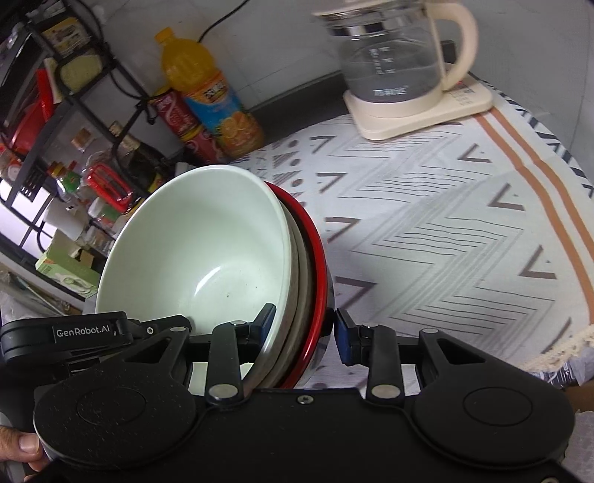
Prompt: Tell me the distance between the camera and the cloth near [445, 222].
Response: around 26.6 centimetres

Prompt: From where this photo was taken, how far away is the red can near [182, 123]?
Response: around 42.7 centimetres

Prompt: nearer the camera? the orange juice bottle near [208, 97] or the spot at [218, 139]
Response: the orange juice bottle near [208, 97]

